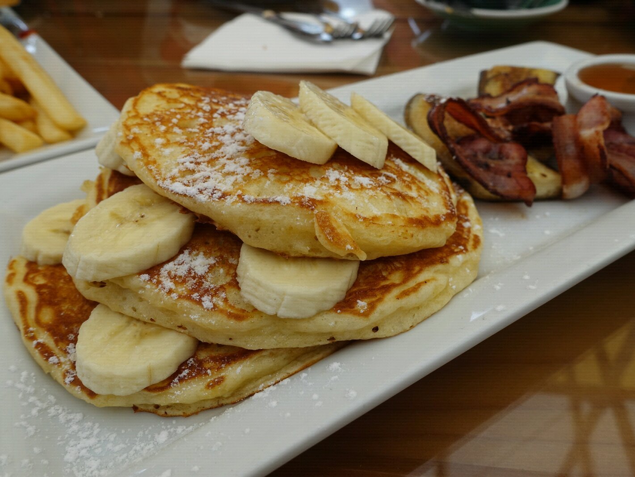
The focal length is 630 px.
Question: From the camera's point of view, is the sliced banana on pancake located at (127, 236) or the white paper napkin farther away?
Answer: white paper napkin

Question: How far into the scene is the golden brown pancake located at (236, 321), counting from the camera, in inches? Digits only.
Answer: 7.8

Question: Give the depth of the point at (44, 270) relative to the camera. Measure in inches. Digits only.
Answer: 9.1

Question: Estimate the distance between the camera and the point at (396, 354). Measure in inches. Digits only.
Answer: 7.9

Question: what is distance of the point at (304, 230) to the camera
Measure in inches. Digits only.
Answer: 7.8

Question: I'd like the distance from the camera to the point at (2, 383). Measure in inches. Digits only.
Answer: 7.9

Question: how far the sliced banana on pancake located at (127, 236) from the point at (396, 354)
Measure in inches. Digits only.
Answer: 3.7

